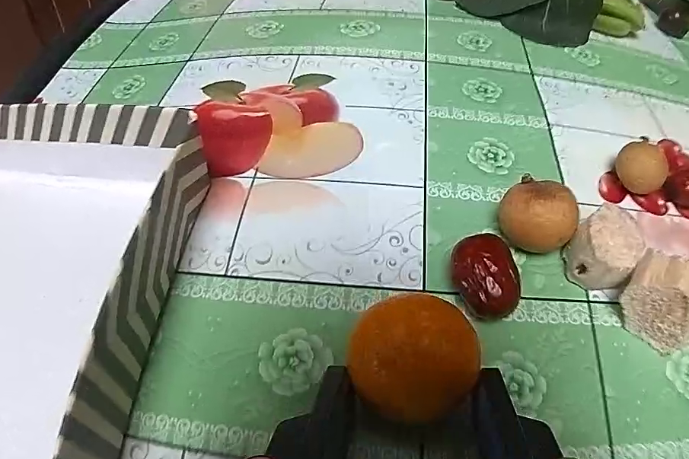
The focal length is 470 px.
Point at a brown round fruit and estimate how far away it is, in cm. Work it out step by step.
Location: (537, 211)
Edges: (499, 205), (577, 225)
Span in pixels = √((577 - 499)² + (225 - 205)²) = 81 px
True span ≈ 2.7 cm
Distance = focal length × true span / span in pixels = 470 × 2.7 / 81 = 15.7 cm
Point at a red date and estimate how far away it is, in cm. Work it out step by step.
Location: (486, 280)
Edges: (471, 236), (499, 317)
Span in pixels = √((499 - 471)² + (317 - 236)²) = 86 px
True span ≈ 2.7 cm
Distance = focal length × true span / span in pixels = 470 × 2.7 / 86 = 14.8 cm
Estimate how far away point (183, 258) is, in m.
0.155
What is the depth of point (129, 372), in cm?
11.7
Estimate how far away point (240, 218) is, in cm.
16.6
